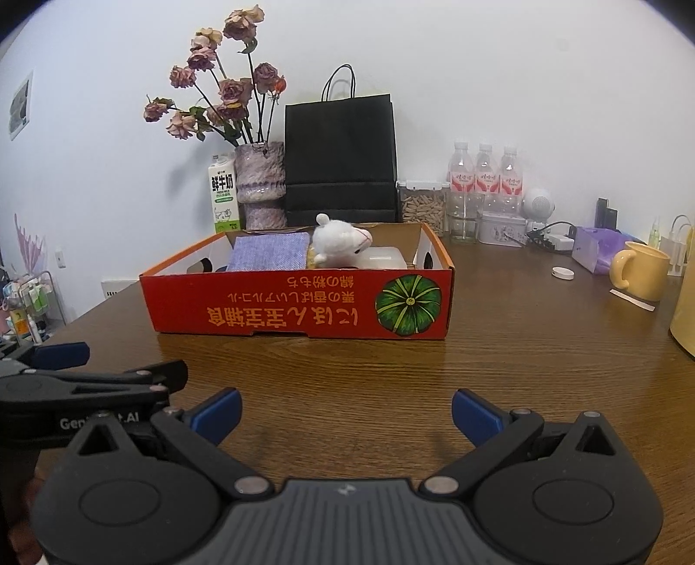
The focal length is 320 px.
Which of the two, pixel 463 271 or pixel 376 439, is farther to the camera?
pixel 463 271

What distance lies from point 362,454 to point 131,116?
1.261 metres

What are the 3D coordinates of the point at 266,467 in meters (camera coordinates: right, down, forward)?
(-0.051, 0.095, 0.177)

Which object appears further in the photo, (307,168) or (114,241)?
(114,241)

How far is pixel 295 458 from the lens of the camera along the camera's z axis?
0.607ft

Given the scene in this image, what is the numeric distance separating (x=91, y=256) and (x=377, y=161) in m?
1.292

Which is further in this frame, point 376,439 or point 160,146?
point 160,146

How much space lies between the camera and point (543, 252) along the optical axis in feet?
1.949

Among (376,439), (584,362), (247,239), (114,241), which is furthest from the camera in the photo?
(114,241)

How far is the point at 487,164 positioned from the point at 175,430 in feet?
2.667

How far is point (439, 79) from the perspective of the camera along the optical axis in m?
0.621

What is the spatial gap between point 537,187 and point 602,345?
0.589 m

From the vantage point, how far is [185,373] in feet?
0.577

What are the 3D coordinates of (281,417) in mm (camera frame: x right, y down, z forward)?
(-48, 74, 219)

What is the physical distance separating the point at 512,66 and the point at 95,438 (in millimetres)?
951

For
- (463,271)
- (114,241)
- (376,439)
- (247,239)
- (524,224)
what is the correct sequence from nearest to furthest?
(376,439)
(247,239)
(463,271)
(524,224)
(114,241)

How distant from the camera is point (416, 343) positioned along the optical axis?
11.75 inches

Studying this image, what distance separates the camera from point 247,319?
310 millimetres

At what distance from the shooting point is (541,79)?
55.0cm

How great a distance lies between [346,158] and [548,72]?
0.602 m

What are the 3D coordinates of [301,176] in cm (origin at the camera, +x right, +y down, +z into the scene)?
(-11.0, -31.7, 69.9)

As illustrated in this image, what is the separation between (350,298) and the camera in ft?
0.938

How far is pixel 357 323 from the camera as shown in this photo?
297 millimetres
